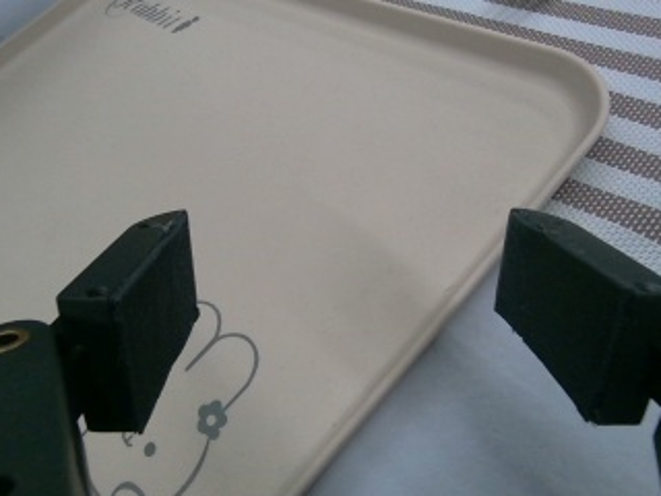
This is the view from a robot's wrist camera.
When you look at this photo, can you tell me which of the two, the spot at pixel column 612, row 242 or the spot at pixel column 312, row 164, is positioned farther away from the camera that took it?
spot at pixel column 312, row 164
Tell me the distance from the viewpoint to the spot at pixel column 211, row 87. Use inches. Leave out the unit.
9.6
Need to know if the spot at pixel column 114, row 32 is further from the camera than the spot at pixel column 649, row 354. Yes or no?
yes
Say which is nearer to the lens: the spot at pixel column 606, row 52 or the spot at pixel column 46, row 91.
spot at pixel column 606, row 52
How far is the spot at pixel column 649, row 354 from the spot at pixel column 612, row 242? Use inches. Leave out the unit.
3.3
